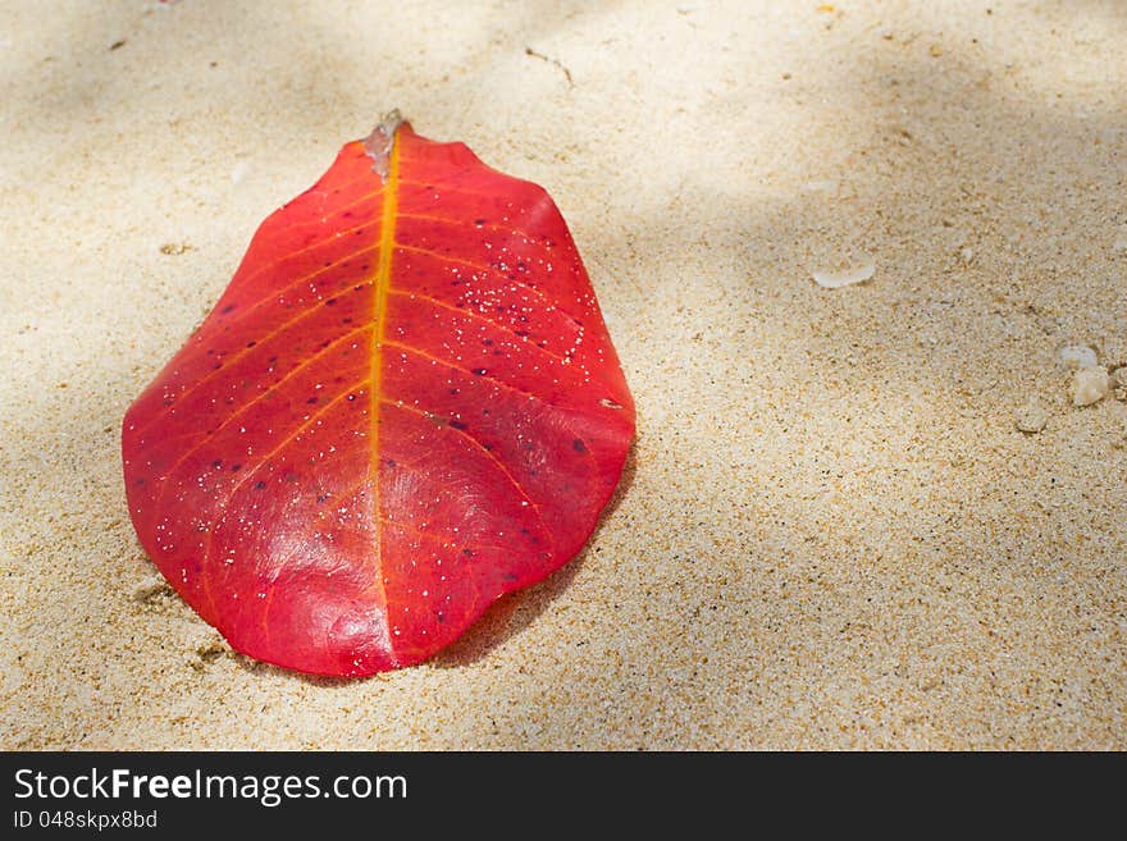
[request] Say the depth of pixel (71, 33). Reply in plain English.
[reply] From the lens, pixel (71, 33) is about 55.7 centimetres away.
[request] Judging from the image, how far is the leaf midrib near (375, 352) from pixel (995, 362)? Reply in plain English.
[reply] The 3D distance between the leaf midrib near (375, 352) and pixel (995, 362) comes to 16.8 centimetres.
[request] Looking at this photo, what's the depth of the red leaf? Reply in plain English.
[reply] The photo places the red leaf at a depth of 37.6 centimetres.
